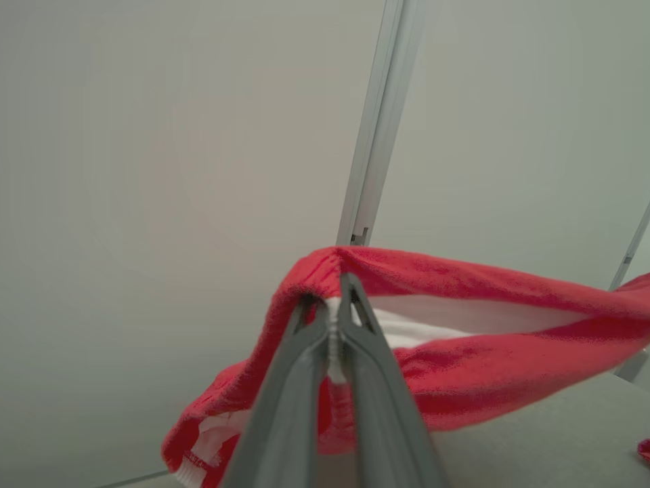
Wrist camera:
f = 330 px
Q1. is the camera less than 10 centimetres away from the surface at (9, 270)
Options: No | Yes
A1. No

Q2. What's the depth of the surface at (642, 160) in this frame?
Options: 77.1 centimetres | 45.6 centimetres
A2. 77.1 centimetres

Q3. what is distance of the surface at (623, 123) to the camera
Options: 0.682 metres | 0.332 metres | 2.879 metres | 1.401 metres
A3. 0.682 metres

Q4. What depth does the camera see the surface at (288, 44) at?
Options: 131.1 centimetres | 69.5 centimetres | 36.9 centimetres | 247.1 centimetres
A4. 36.9 centimetres

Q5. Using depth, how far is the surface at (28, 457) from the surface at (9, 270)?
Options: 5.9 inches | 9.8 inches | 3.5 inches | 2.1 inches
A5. 9.8 inches

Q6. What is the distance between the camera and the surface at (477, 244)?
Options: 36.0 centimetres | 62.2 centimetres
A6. 62.2 centimetres

